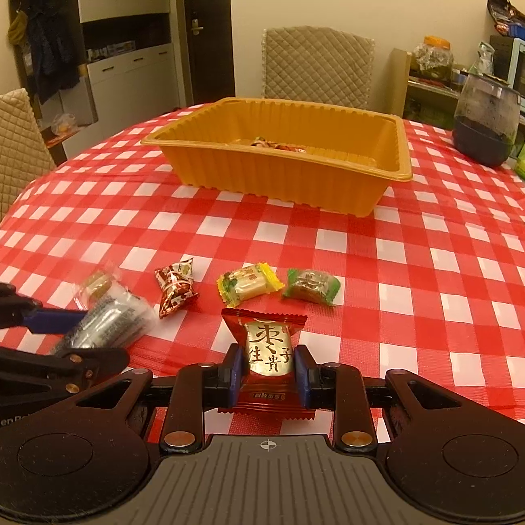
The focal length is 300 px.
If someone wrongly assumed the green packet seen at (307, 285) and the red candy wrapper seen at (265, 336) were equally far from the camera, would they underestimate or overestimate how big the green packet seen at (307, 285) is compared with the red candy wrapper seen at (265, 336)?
Underestimate.
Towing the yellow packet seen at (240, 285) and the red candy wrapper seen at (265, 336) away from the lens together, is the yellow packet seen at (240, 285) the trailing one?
No.
